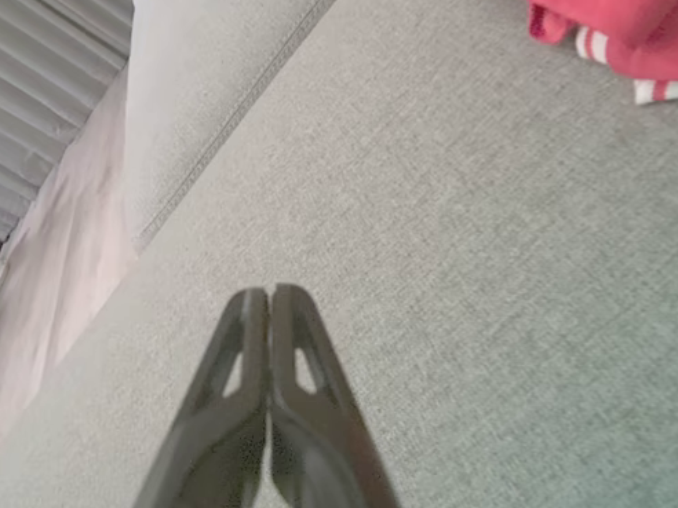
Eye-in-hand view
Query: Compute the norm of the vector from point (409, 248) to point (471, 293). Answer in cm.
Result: 3.3 centimetres
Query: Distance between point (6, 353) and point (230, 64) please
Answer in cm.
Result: 223.6 centimetres
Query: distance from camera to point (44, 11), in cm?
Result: 338.5 centimetres
